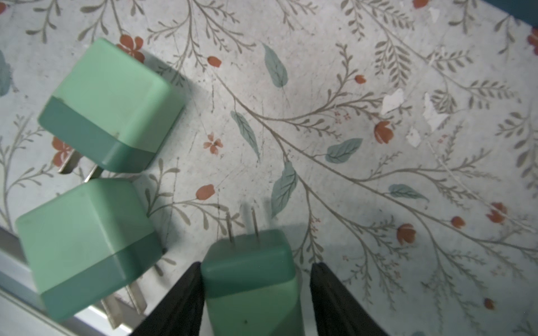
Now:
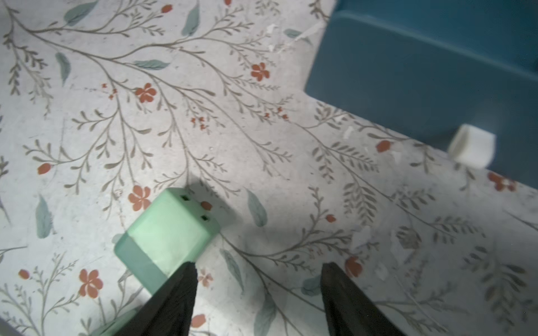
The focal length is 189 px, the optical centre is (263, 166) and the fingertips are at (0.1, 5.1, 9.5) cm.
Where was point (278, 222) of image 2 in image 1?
[301, 82]
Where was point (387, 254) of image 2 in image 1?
[420, 119]
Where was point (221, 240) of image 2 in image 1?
[232, 101]
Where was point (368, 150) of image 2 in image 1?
[404, 5]
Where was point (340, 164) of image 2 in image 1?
[372, 20]
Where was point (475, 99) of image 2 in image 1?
out of view
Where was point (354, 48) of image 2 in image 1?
out of view
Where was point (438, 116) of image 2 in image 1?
out of view
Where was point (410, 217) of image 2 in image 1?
[446, 80]
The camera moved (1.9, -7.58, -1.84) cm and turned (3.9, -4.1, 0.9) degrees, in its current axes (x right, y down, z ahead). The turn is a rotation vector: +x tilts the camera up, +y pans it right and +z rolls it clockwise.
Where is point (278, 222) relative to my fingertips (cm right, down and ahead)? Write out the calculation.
Same point in image 1: (301, 82)
Lens distortion: small
Without the rotation = (301, 82) rotated by (-3.9, 4.1, -0.9) degrees = (313, 95)
Shift in y = 95 - 222 = -127 px
Pixels from centre = 95 - 166 = -71 px
Depth = (focal length * move down - pixels from centre * move ahead) / shift = (189 * (-7.58) - (-71) * (-1.84)) / (-127) = (-1432.62 - 130.64) / (-127) = -1563.26 / (-127) = 12.3 cm
Right of the camera ≈ 1.0 cm
Down from the camera ≈ 3.4 cm
Offset = (right, down, depth) - fingertips = (1.0, 3.4, 12.3) - (0.1, 5.1, 9.5) = (0.9, -1.7, 2.8) cm
Is that point where the fingertips would close? no
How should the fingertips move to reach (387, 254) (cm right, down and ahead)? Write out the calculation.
Same point in image 1: (420, 119)
Lens distortion: small
Without the rotation = (420, 119) rotated by (-3.9, 4.1, -0.9) degrees = (441, 127)
Shift in y = 127 - 254 = -127 px
Pixels from centre = 127 - 166 = -39 px
Depth = (focal length * move down - pixels from centre * move ahead) / shift = (189 * (-7.58) - (-39) * (-1.84)) / (-127) = (-1432.62 - 71.76) / (-127) = -1504.38 / (-127) = 11.8 cm
Right of the camera ≈ 7.8 cm
Down from the camera ≈ 5.2 cm
Offset = (right, down, depth) - fingertips = (7.8, 5.2, 11.8) - (0.1, 5.1, 9.5) = (7.7, 0.1, 2.3) cm
Is that point where the fingertips would close? no
